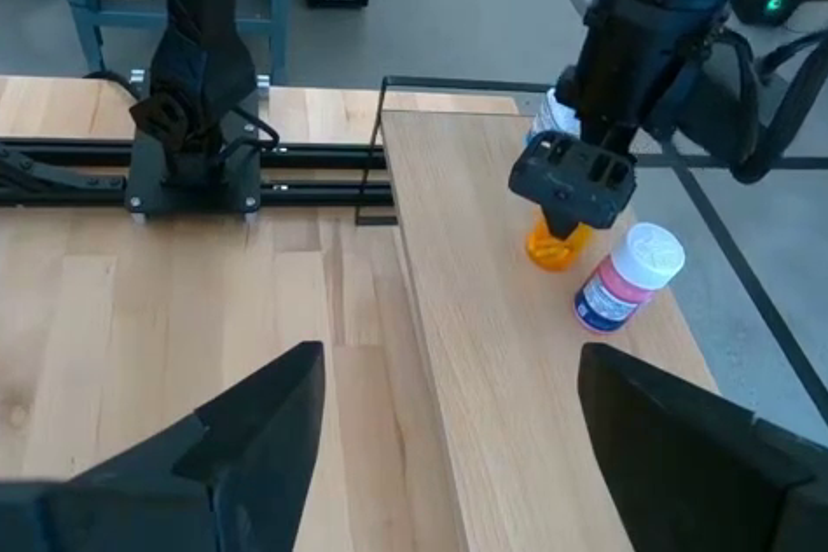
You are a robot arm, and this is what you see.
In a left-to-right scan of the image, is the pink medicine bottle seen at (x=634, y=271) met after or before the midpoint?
after

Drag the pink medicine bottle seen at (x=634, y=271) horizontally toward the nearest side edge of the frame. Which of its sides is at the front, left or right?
right

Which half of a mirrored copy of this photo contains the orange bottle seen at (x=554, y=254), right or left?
left

